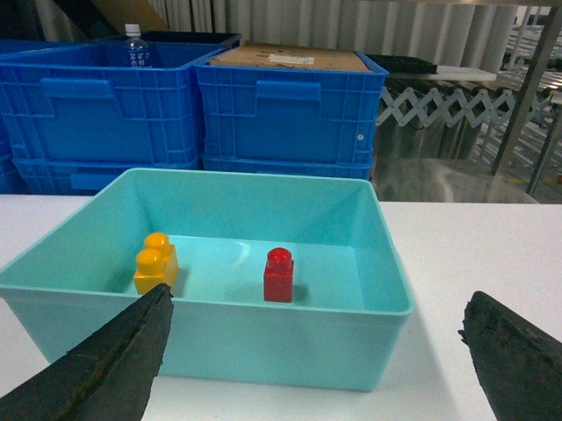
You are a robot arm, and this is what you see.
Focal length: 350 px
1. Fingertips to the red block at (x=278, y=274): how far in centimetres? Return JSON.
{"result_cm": 26.5}
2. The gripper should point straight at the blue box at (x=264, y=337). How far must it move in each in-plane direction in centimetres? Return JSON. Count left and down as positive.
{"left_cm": 2.8, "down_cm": 13.6}
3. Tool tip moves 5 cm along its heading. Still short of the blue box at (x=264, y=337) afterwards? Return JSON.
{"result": true}
